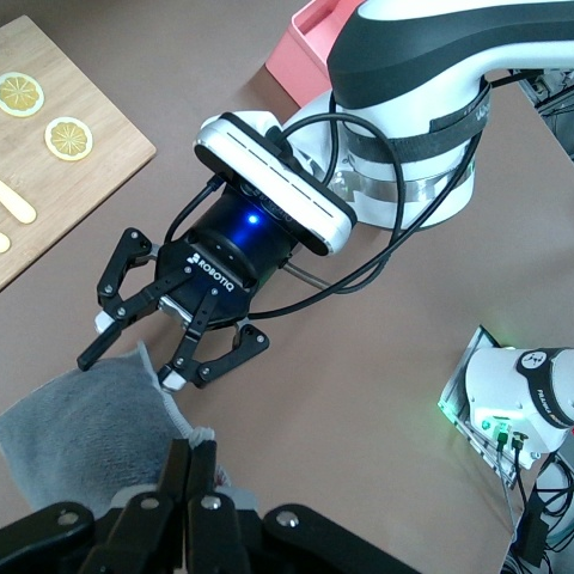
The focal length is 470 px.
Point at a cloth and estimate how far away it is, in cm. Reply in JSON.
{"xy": [92, 425], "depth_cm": 22.6}
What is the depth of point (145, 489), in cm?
12.6
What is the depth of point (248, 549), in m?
0.106
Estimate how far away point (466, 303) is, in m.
0.881
